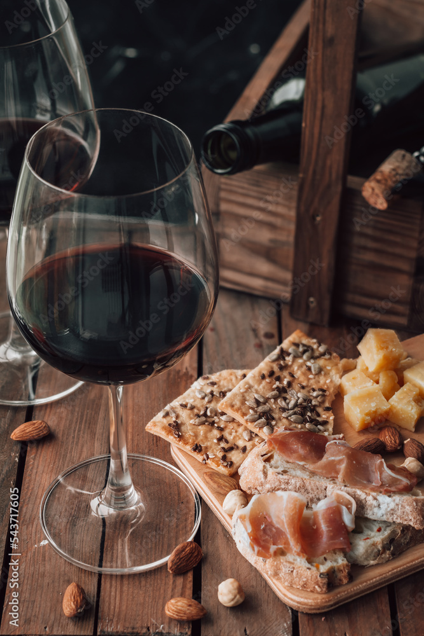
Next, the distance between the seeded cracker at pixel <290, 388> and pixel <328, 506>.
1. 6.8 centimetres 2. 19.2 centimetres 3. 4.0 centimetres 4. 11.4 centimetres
4. 11.4 centimetres
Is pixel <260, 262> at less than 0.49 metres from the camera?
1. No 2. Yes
1. No
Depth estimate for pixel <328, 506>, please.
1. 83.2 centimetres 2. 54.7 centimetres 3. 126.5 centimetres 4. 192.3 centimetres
2. 54.7 centimetres
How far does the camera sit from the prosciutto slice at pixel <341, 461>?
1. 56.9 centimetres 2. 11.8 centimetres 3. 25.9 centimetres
1. 56.9 centimetres
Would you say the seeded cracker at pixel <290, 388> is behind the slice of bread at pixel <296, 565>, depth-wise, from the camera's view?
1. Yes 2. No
1. Yes
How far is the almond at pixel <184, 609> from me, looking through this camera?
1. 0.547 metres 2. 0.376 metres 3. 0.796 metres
1. 0.547 metres
